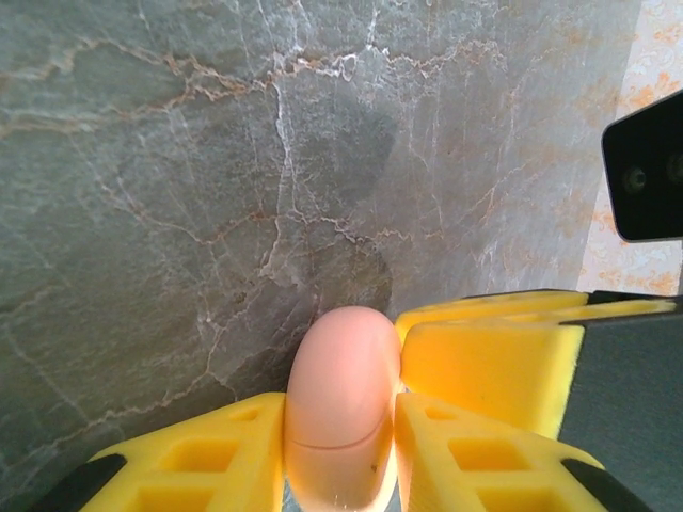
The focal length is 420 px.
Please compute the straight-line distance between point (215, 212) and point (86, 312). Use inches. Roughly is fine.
Straight line: 1 inch.
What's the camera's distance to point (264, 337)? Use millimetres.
96 millimetres or so.
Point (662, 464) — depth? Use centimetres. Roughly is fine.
Point (662, 464) sits about 8 centimetres away.
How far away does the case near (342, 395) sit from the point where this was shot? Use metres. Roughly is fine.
About 0.08 metres from the camera.
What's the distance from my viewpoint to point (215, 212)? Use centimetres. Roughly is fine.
8 centimetres, roughly.
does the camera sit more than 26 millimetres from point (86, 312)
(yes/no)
yes
